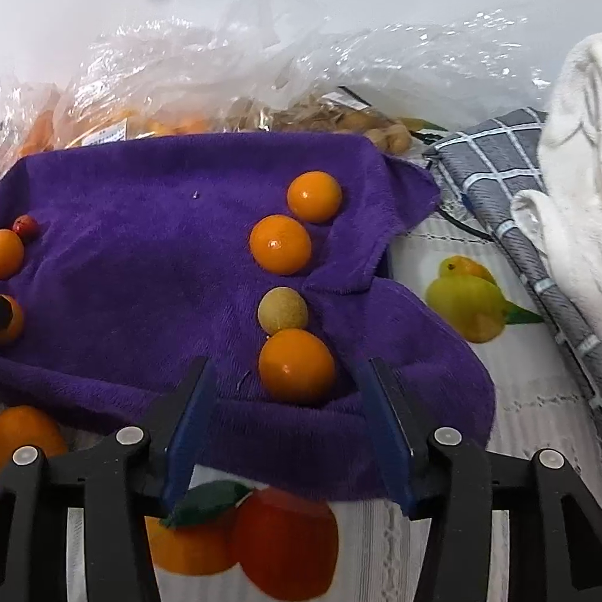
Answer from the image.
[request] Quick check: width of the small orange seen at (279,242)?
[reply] 31 millimeters or so.
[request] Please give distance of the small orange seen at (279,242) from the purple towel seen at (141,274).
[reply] About 89 millimeters apart.
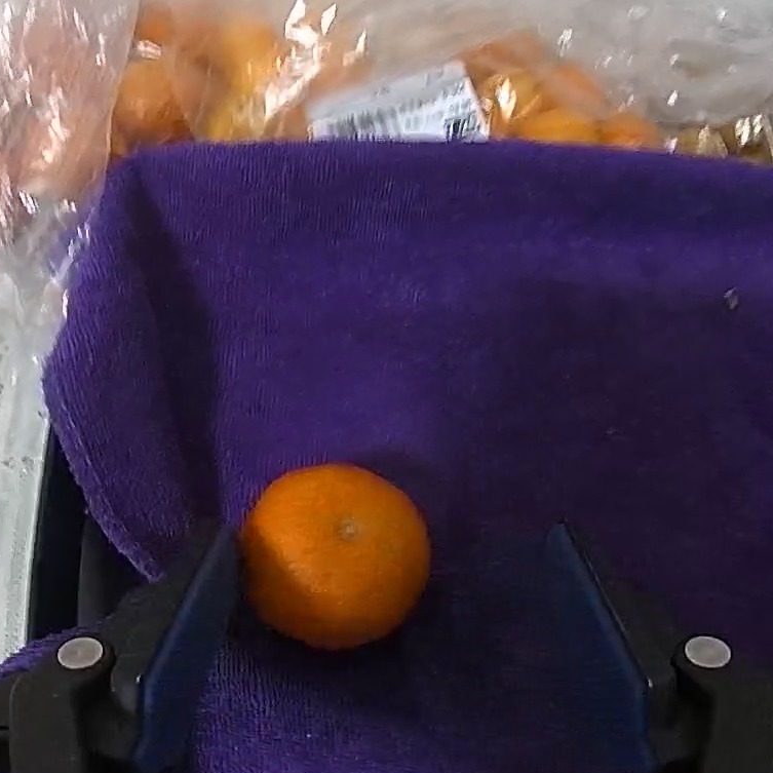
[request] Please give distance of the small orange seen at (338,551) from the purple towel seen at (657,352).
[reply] About 120 millimeters apart.
